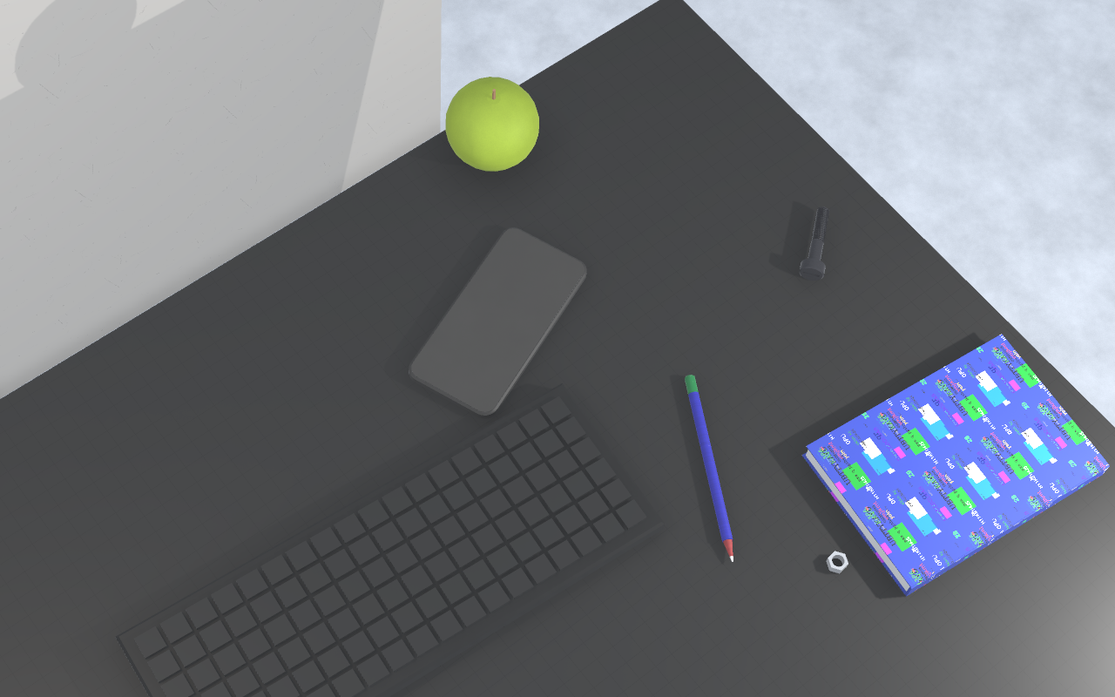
Query: How far into the scene is the book seen at (954, 463), counting from the camera? Reply in plain English.
Result: About 4.0 ft from the camera.
Query: How far does the pen seen at (709, 463) lie from the point of view of this shot? Reply in plain English.
Result: The pen seen at (709, 463) sits about 4.0 ft away.
Query: What depth does the camera see the nut seen at (841, 558) at? Reply in plain English.
Result: Roughly 3.9 ft.
Query: What is the distance between the camera and pixel (1057, 71)? Reply in plain English.
Result: It's 7.2 ft away.
